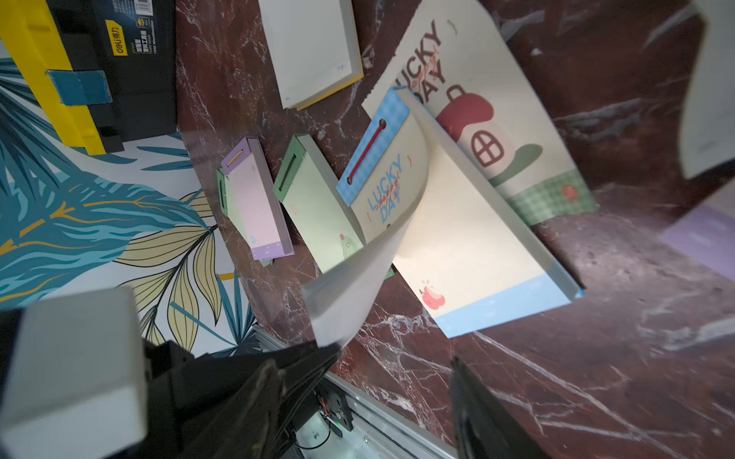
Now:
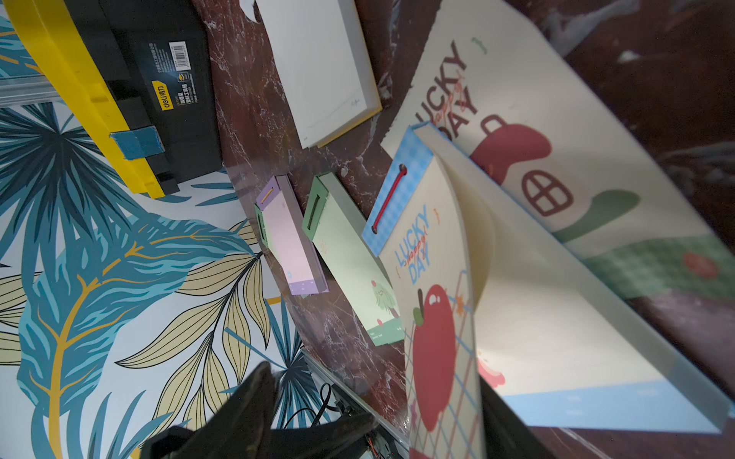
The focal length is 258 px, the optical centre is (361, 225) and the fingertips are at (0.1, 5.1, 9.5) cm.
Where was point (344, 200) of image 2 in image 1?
[319, 160]
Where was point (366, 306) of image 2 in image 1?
[331, 260]
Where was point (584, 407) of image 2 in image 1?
[496, 308]
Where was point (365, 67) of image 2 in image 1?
[353, 36]
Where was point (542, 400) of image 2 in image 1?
[469, 310]
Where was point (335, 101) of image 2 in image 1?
[323, 63]
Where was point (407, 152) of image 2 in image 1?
[387, 108]
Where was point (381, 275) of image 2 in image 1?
[350, 226]
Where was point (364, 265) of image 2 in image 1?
[334, 220]
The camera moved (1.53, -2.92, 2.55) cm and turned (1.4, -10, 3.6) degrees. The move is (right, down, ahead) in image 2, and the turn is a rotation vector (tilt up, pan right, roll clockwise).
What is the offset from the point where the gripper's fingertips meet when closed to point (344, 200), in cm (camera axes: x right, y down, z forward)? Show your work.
In image 1: (319, 160)
Lens distortion: small, but non-square pixels can throw off triangulation
Depth ≈ 21.6 cm
Right of the camera = (x - centre x) × depth / focal length = (344 - 361) × 21.6 / 258 = -1.4 cm
Down from the camera = (y - centre y) × depth / focal length = (200 - 225) × 21.6 / 258 = -2.1 cm
Offset = (right, down, depth) - fingertips = (-1.4, -2.1, 21.6) - (0.1, 5.1, 9.5) = (-1.5, -7.2, 12.1) cm
Between the fingers? no
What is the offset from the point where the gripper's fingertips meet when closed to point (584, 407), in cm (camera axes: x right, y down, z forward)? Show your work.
In image 1: (496, 308)
Lens distortion: small
Without the rotation = (496, 308) rotated by (-1.4, 10, -3.6) degrees = (567, 314)
Parallax in y = 314 - 407 = -93 px
Pixels from centre = 314 - 225 = 89 px
Depth = (focal length × move down - pixels from centre × move ahead) / parallax = (258 × (-2.92) - 89 × 2.55) / (-93) = (-753.36 - 226.95) / (-93) = -980.31 / (-93) = 10.5 cm
Right of the camera ≈ 9.1 cm
Down from the camera ≈ 6.9 cm
Offset = (right, down, depth) - fingertips = (9.1, 6.9, 10.5) - (0.1, 5.1, 9.5) = (9.0, 1.8, 1.0) cm
Between the fingers? no
